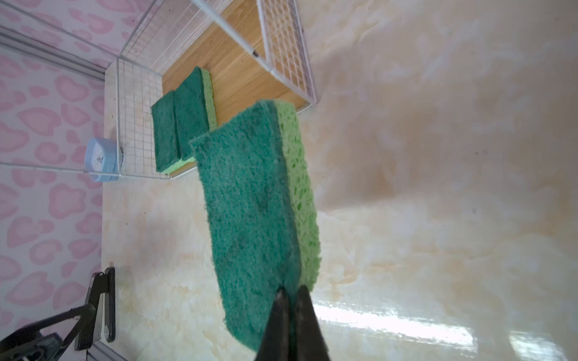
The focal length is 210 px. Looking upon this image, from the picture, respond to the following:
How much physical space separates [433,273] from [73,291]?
85.0 cm

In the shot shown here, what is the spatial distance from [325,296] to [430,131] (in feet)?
0.58

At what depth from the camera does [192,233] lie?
0.35m

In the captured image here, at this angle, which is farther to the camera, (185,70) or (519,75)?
(185,70)

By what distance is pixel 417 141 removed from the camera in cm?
18.0

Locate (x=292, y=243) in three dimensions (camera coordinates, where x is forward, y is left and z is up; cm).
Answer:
(9.0, -0.2, -2.5)

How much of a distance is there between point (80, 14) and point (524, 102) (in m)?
0.81

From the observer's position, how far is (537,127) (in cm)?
14.2

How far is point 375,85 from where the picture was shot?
0.663 ft

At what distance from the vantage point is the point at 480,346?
15.2cm

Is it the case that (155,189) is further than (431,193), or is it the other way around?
(155,189)

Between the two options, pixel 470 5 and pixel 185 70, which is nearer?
pixel 470 5

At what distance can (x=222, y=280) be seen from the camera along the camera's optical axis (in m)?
0.12

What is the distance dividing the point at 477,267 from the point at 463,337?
0.167 ft

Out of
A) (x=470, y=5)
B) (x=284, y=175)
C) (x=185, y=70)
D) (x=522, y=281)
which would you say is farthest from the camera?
(x=185, y=70)

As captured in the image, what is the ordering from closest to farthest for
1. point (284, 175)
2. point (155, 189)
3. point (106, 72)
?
1. point (284, 175)
2. point (155, 189)
3. point (106, 72)

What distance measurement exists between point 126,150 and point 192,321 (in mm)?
407

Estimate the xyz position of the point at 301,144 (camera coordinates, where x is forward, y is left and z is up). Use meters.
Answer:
(0.101, -0.006, 0.016)

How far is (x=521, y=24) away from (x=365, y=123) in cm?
11.9

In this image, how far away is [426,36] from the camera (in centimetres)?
18.1

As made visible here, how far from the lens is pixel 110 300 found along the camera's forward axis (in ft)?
1.64

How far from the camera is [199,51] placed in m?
0.34

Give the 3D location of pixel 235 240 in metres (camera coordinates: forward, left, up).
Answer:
(0.112, 0.028, -0.030)
